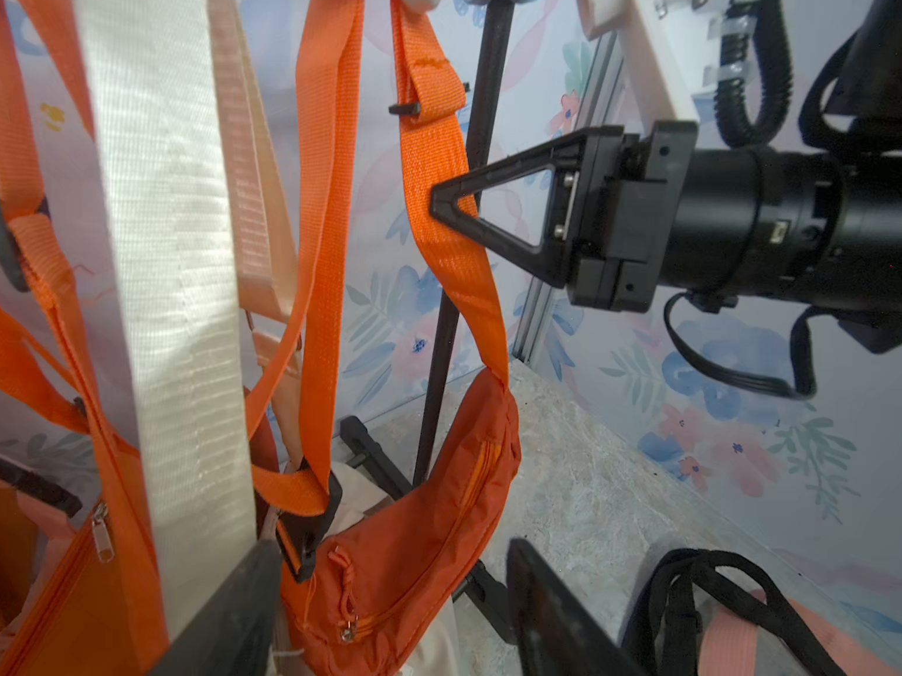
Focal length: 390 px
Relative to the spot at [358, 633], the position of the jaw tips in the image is higher.
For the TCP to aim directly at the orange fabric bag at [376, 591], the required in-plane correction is 1.5 cm left and 24.2 cm down.
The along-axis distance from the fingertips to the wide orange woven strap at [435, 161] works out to 15.8 cm.
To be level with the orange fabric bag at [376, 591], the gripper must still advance 13.9 cm.
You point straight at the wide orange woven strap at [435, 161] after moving 2.1 cm right and 6.9 cm up.
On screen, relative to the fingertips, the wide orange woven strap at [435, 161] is higher.
